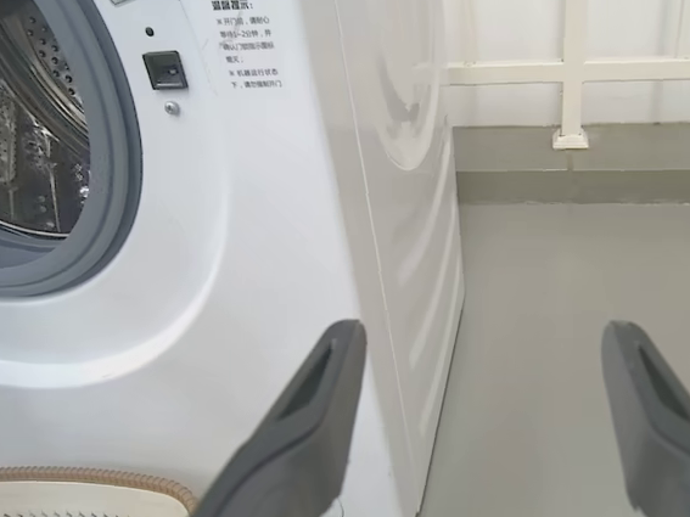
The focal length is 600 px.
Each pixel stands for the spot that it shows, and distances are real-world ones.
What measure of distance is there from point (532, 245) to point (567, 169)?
0.166 meters

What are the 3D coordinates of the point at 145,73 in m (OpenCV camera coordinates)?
(-0.111, -0.105, 0.362)

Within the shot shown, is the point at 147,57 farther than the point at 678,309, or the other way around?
the point at 678,309

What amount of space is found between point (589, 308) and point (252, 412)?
0.515 metres

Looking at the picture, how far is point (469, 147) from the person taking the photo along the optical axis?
1.155 m

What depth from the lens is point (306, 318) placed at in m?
0.411

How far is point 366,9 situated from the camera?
0.385 meters

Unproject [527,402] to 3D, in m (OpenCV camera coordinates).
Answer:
(0.211, 0.168, 0.676)

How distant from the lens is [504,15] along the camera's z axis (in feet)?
3.476

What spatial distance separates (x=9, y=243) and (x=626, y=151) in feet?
3.146

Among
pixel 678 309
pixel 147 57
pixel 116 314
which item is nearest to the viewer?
pixel 147 57

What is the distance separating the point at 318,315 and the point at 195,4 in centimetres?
19.8

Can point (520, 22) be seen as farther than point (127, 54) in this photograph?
Yes

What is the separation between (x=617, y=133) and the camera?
1121 millimetres

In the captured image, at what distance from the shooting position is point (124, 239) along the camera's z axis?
1.461 feet

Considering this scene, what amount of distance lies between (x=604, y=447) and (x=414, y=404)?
0.750 feet

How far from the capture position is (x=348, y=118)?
361mm

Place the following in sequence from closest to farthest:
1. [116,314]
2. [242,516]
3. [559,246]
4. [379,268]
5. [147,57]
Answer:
[242,516] → [147,57] → [379,268] → [116,314] → [559,246]

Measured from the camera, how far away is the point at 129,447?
1.790 ft

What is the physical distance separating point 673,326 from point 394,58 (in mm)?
538

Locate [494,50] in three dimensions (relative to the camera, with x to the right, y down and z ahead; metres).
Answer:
(0.281, -0.395, 1.098)

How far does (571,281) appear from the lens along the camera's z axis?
2.786 ft

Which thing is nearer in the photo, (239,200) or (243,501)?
(243,501)
